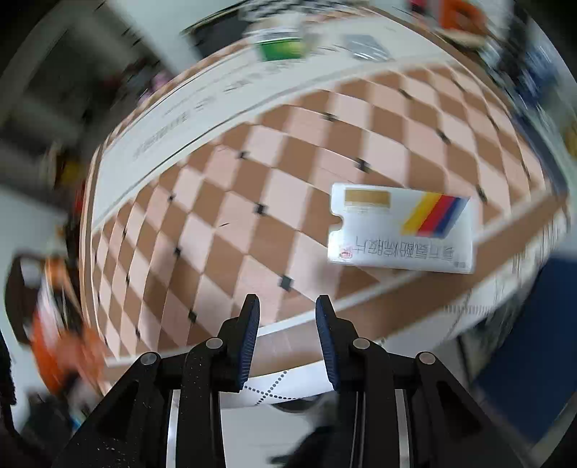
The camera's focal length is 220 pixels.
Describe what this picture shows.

A black two-fingered gripper is held above a table with a checkered cover, where a white box with yellow, red and blue stripes lies to the right and a few blurry items sit at the far end.

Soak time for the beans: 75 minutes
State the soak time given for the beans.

75 minutes

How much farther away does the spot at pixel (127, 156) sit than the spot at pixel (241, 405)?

about 165 millimetres

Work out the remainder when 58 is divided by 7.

The remainder is 2

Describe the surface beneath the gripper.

It is a table with a brown and pale pink diamond-checked cover edged with white and brown bands.

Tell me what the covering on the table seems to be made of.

It seems to be made of fabric or a cloth-like plastic.

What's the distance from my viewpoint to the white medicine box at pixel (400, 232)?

about 188 millimetres

